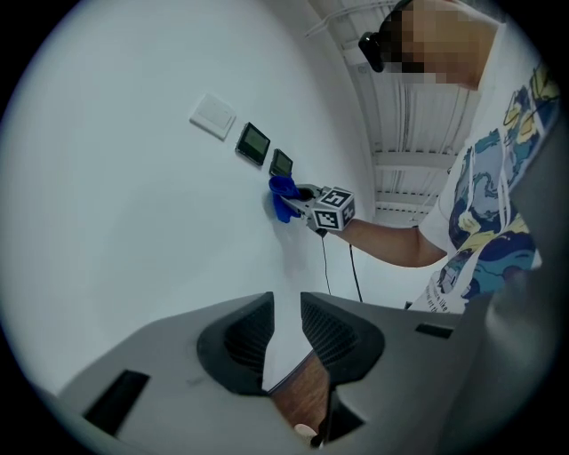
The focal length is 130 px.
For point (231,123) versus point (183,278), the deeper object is point (231,123).
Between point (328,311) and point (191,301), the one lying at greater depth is point (191,301).
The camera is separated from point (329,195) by 296 millimetres.
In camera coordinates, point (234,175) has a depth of 298 millimetres.
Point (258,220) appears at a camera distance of 366 millimetres.
